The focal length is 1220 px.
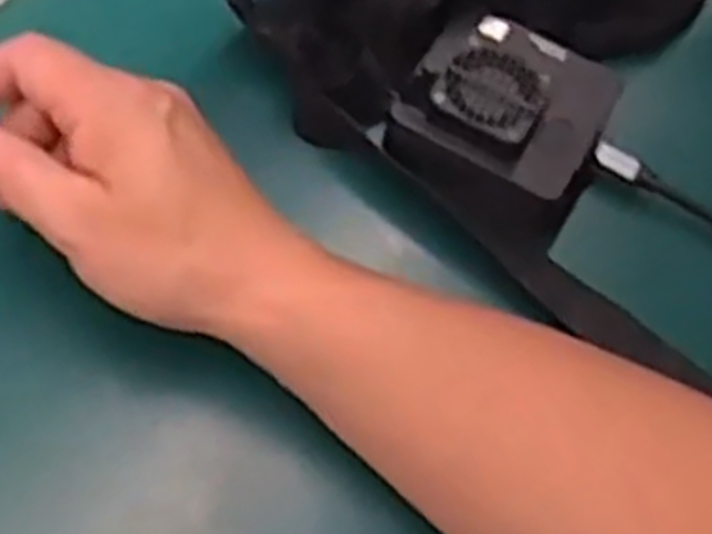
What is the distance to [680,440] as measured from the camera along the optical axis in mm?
390

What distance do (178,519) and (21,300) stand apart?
0.11 metres

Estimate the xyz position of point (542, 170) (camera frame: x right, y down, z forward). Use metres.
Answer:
(0.073, -0.037, 0.468)

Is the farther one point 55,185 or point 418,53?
point 418,53

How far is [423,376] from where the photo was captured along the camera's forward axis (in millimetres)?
391

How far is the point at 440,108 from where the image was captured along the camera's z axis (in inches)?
18.19

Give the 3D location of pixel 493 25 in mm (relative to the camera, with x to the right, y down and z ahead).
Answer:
(57, -100, 496)

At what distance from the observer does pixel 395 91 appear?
1.564 ft

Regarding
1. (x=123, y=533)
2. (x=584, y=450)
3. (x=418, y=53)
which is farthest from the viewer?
(x=418, y=53)

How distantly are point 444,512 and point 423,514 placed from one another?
0.035 feet

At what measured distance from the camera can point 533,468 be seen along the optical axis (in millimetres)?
388

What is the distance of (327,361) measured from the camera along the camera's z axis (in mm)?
401

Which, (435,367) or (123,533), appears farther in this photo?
(123,533)

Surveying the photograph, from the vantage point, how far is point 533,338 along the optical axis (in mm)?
402

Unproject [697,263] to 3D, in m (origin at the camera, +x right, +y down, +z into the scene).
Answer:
(0.144, -0.002, 0.509)

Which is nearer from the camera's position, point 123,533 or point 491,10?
point 123,533

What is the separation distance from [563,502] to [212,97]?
0.23 metres

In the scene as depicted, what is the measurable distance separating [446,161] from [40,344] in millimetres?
168

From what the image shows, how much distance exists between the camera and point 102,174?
0.41 metres

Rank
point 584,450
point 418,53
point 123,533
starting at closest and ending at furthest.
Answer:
point 584,450
point 123,533
point 418,53

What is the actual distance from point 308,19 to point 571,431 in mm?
195

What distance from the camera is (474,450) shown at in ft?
1.29
